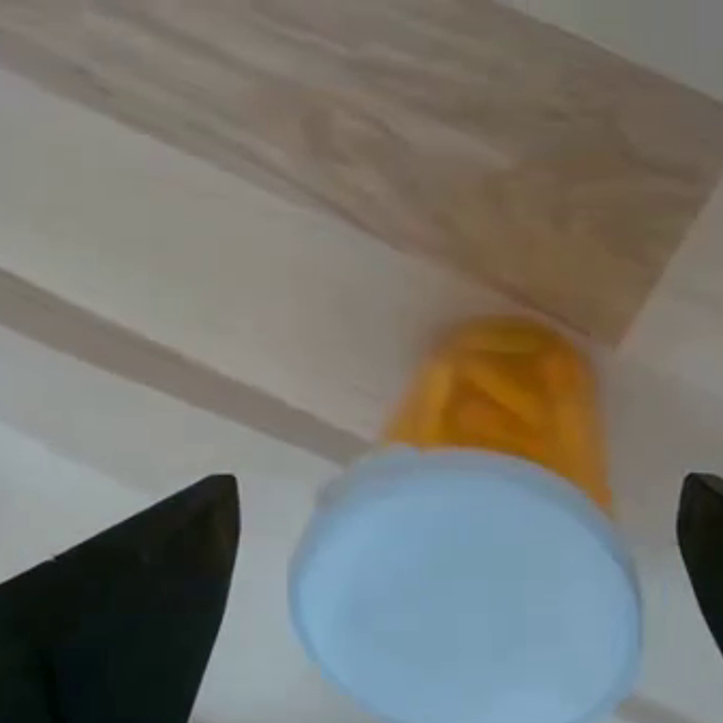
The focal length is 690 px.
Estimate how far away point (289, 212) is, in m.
0.142
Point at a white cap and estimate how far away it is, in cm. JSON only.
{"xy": [467, 604], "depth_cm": 8.8}
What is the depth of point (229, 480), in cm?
10.4
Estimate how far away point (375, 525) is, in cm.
8.6
